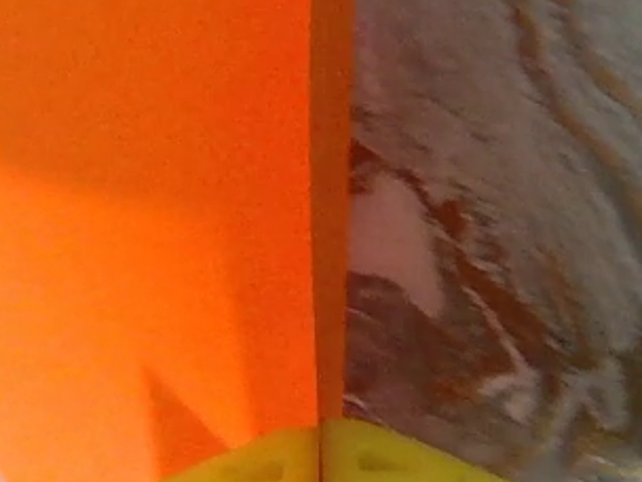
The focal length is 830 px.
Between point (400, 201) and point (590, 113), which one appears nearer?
point (590, 113)

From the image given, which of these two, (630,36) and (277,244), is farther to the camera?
(277,244)

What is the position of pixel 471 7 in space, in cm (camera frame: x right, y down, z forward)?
(2.0, -3.1, 10.6)

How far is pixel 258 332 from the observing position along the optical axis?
0.130 meters

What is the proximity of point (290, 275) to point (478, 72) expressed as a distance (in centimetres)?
4.2

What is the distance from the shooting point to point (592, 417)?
10.5 centimetres

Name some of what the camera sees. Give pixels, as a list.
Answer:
- plane (98, 132)

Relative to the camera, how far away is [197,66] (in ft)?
0.411

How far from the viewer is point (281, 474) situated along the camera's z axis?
0.081m

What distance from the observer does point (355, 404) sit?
0.132m

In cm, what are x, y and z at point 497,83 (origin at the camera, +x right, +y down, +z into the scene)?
(2.3, -2.0, 10.5)

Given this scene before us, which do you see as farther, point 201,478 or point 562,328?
point 562,328

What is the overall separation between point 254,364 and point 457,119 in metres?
0.050

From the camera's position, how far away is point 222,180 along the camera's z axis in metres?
0.127

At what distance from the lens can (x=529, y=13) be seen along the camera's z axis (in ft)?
0.330

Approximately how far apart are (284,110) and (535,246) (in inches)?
1.63

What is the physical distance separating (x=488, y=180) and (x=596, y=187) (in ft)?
0.049

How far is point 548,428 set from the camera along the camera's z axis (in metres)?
0.109
